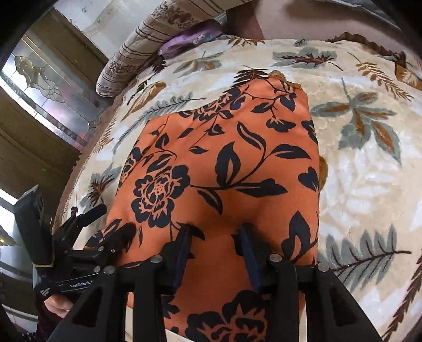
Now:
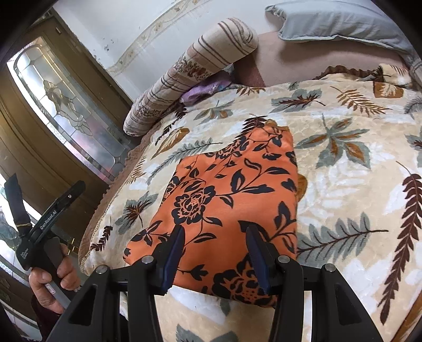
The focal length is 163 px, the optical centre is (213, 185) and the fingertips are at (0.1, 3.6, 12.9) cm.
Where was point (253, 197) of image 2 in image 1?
[256, 202]
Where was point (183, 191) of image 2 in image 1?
[145, 171]
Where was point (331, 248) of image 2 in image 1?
[351, 272]
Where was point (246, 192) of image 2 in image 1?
[243, 191]
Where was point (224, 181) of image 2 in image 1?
[205, 160]
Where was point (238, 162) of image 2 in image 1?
[228, 128]
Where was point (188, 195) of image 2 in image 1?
[152, 176]
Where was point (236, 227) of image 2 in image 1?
[227, 246]
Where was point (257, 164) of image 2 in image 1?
[259, 138]
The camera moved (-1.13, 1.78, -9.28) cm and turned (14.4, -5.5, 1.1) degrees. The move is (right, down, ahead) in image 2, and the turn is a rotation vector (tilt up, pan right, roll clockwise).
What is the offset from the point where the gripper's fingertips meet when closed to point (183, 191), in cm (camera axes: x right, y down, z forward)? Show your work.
Same point in image 1: (145, 171)
Lens distortion: too large to triangulate
Estimated depth: about 27.1 cm
Right of the camera: about -5.2 cm
Down from the camera: about 1.0 cm
Offset = (right, down, depth) - fingertips = (-5.2, 1.0, 27.1) - (0.1, 3.6, 12.9) = (-5.3, -2.6, 14.2) cm
Between the fingers? no
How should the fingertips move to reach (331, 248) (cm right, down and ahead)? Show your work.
Same point in image 1: (351, 272)
Lens distortion: too large to triangulate
Estimated depth: about 14.9 cm
Right of the camera: about 14.4 cm
Down from the camera: about 7.7 cm
Offset = (right, down, depth) - fingertips = (14.4, 7.7, 14.9) - (0.1, 3.6, 12.9) = (14.3, 4.1, 2.0) cm
Between the fingers? no
